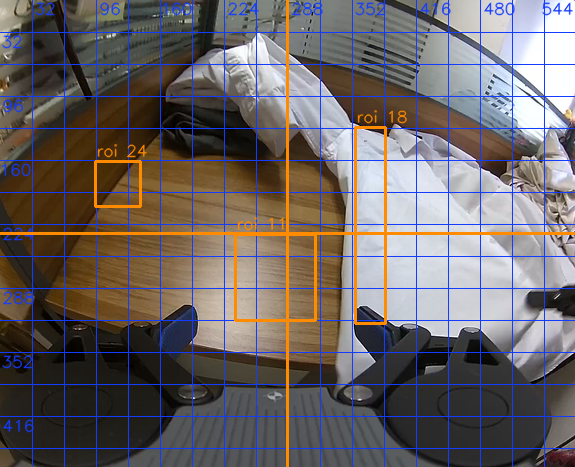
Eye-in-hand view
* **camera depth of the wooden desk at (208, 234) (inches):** 13
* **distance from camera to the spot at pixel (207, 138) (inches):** 17
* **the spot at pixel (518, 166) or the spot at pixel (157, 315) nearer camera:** spot at pixel (157, 315)
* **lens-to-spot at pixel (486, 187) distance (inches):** 20
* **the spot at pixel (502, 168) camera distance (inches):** 29
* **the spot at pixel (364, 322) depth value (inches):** 5
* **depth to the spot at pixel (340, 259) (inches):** 14
